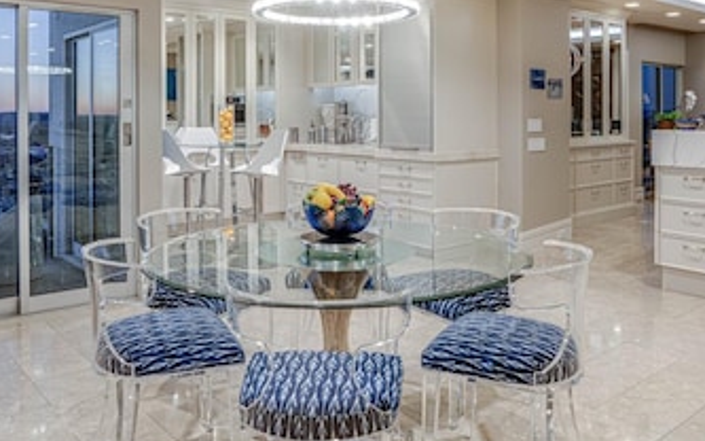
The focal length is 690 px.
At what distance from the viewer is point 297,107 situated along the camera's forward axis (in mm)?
8373

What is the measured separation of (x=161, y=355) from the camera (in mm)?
2474

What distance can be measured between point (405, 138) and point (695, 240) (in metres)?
2.86

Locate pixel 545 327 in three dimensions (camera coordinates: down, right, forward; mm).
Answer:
(389, 718, 2676)

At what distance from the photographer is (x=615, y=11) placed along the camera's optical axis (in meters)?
8.25

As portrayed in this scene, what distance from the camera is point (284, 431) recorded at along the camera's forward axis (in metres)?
2.04

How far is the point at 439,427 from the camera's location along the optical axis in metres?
3.01

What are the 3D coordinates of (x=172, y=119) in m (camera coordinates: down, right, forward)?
(-1.16, -2.06, 7.79)

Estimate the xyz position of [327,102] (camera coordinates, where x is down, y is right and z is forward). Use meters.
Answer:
(-1.47, -0.32, 8.48)

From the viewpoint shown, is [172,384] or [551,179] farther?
[551,179]

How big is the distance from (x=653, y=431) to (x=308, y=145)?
5.56 meters

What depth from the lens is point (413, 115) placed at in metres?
6.76

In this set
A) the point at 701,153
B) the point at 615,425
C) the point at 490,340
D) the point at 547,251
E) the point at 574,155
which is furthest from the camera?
the point at 574,155

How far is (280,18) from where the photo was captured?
430cm

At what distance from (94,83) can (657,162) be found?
13.3 feet

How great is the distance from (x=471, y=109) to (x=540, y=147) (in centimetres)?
90

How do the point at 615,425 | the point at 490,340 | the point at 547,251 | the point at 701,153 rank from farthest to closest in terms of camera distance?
the point at 547,251 > the point at 701,153 > the point at 615,425 > the point at 490,340

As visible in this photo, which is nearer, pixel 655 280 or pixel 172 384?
pixel 172 384

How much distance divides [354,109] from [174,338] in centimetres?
601

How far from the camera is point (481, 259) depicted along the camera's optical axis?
9.70 ft

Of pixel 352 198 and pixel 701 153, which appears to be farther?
pixel 701 153

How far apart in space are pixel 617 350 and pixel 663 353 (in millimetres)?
244

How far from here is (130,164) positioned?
487 cm
